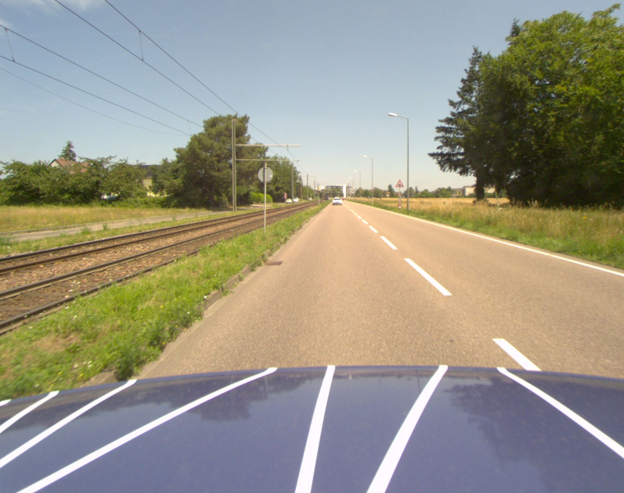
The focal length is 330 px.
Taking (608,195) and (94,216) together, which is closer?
(608,195)

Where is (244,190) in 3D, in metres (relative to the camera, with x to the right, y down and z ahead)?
(-12.31, -10.70, 61.71)

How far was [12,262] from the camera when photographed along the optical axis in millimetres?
10523

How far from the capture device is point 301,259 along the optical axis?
363 inches

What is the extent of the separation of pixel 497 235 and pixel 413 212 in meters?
14.9

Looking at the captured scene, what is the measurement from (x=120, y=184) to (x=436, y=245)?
50.0 meters

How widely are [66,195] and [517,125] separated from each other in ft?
227

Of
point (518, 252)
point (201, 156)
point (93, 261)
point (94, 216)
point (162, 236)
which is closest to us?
point (518, 252)

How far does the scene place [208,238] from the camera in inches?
636

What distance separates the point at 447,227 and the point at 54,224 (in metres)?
23.9

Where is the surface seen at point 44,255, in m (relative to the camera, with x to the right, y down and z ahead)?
(-8.72, 0.23, 11.59)

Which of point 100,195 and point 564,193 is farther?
point 100,195

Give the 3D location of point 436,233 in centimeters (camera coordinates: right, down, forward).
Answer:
(531, -57, 1374)

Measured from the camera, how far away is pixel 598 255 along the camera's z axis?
7382 mm

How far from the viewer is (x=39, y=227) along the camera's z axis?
67.3ft

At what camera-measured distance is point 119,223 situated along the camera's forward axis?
2662 cm

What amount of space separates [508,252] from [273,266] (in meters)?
6.49

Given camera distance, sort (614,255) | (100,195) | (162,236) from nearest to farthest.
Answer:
(614,255), (162,236), (100,195)

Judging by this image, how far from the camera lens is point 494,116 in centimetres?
2718

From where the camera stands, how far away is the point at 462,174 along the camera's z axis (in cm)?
4720

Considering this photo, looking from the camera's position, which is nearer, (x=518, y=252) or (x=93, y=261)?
(x=518, y=252)

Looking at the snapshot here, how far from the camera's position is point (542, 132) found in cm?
2452

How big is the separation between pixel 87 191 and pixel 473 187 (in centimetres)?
5441
